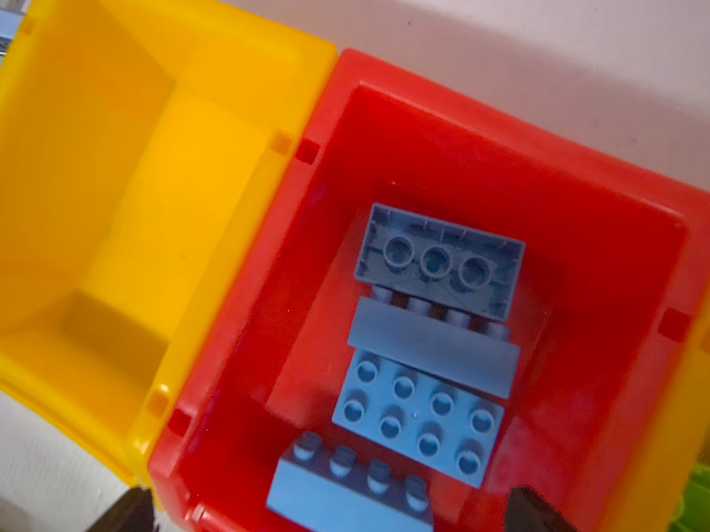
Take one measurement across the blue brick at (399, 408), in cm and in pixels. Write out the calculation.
Physical size ≈ 6.2 cm
Opposite edges: (344, 385), (492, 448)
Size in pixels = √((492 - 344)² + (448 - 385)²) = 161 px
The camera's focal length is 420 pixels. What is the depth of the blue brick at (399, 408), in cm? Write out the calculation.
Depth = focal length · physical size / size in pixels = 420 · 6.2 / 161 = 16.2 cm
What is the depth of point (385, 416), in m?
0.168
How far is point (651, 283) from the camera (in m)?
0.119
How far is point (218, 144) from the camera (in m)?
0.225
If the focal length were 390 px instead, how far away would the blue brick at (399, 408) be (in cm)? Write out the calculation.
Depth = focal length · physical size / size in pixels = 390 · 6.2 / 161 = 15.0 cm
